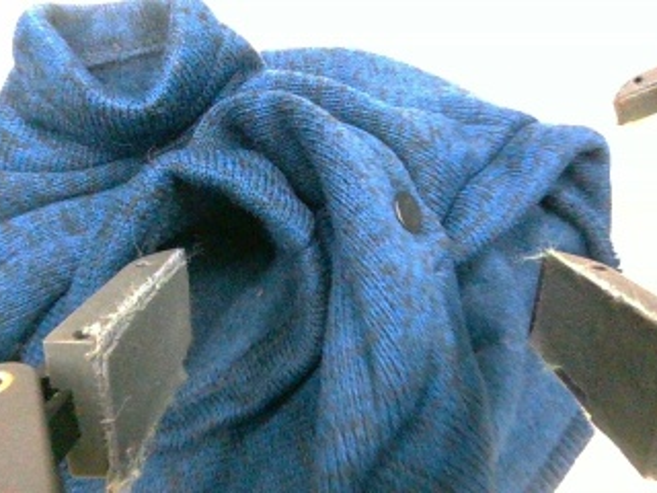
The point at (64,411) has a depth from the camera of 61 millimetres.
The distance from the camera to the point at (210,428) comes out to 117 millimetres.
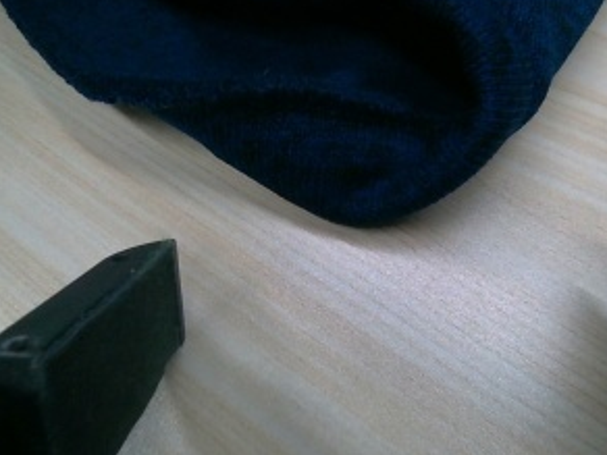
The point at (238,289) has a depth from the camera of 108 millimetres.
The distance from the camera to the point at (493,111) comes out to 83 millimetres.
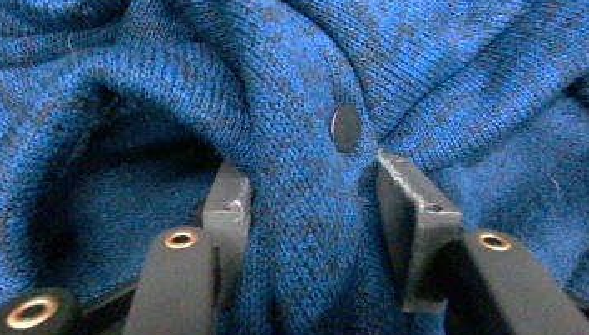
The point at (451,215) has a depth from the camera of 72 millimetres.
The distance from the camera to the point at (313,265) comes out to 74 millimetres.
